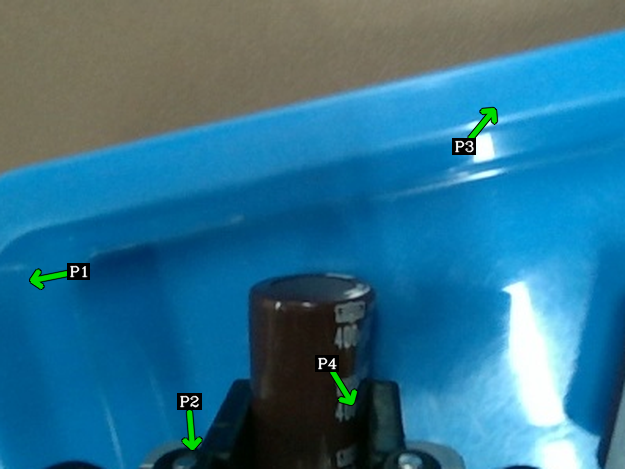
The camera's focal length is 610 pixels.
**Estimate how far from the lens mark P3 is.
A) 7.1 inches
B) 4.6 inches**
B

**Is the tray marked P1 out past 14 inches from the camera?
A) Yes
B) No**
B

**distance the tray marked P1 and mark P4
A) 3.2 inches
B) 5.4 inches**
A

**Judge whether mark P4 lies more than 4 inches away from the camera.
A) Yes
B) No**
A

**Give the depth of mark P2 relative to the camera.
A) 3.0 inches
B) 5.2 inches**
B

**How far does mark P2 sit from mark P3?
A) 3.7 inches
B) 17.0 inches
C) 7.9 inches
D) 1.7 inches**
A

